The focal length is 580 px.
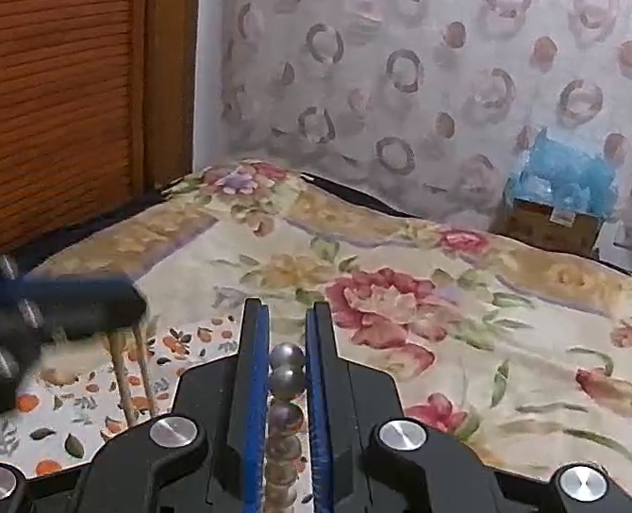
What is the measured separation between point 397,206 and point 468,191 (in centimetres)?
28.2

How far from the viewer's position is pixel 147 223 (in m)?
1.220

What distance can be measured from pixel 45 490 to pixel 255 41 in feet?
7.497

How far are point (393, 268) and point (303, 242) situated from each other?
21.7 cm

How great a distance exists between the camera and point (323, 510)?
0.075 m

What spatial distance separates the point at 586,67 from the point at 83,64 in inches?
60.70

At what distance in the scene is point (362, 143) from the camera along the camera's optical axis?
2163mm

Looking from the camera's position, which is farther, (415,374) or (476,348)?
(476,348)

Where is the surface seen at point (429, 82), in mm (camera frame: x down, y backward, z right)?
(-603, -1955, 405)

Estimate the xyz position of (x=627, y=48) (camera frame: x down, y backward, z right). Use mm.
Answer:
(-644, -1621, 1036)

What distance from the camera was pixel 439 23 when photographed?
1.850 metres

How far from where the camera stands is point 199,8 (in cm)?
214.4

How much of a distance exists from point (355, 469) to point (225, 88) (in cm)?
238.1

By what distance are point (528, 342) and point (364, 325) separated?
31.9 centimetres

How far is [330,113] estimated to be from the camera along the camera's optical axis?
216.7 centimetres

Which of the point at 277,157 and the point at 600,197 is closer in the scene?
the point at 600,197

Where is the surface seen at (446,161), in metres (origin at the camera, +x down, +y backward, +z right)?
(-0.336, -2.054, 0.476)

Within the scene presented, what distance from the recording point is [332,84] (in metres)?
2.112

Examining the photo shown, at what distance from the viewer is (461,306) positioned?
115.7 centimetres

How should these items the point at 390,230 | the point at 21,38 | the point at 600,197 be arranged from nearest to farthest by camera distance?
the point at 21,38 < the point at 390,230 < the point at 600,197

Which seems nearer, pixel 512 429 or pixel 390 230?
pixel 512 429

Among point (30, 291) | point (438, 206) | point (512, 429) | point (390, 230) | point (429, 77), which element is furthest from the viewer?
point (438, 206)

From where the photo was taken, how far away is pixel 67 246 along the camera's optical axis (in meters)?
1.072
